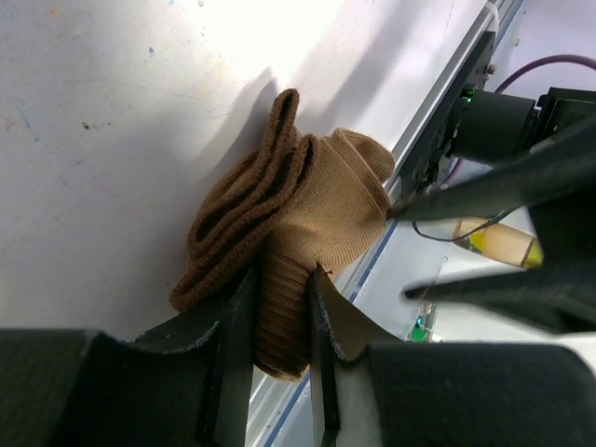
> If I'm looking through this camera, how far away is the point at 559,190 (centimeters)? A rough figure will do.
The estimated depth of the point at 559,190 from the camera is 11cm.
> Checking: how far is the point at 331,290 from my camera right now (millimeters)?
The estimated depth of the point at 331,290 from the camera is 112mm.
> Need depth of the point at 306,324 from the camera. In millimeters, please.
Seen from the camera, the point at 306,324 lies at a depth of 83mm.
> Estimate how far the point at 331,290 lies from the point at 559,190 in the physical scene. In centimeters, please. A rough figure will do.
Taking depth into account, the point at 559,190 and the point at 331,290 are 8cm apart.
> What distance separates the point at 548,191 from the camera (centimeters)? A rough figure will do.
The estimated depth of the point at 548,191 from the camera is 11cm.
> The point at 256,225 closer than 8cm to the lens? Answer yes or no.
No
